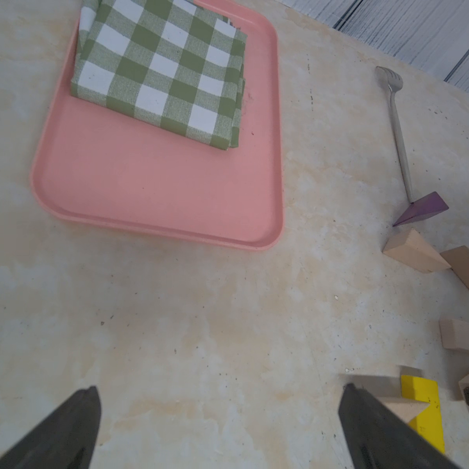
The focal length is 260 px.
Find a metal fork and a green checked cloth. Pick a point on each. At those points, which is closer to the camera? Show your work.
Metal fork: at (390, 77), depth ~ 39.9 cm
Green checked cloth: at (158, 67), depth ~ 25.7 cm
Depths: 25.7 < 39.9
Closer: green checked cloth
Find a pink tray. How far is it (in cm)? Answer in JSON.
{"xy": [119, 173], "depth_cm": 23.3}
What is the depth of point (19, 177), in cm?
21.1
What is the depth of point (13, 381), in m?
0.174
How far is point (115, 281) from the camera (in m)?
0.209
